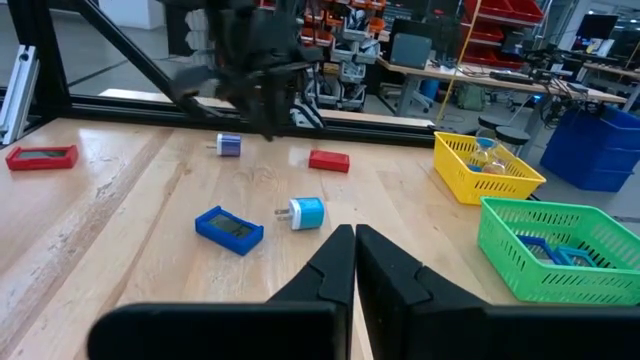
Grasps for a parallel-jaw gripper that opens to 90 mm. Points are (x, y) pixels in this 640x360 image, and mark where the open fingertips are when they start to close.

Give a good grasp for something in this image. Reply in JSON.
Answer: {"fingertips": [[216, 256], [254, 221]]}

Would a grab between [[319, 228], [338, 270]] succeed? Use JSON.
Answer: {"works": false, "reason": "misses"}

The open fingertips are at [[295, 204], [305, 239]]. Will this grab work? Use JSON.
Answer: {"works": true}

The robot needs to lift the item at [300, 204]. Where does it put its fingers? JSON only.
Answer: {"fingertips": [[270, 224], [330, 221]]}

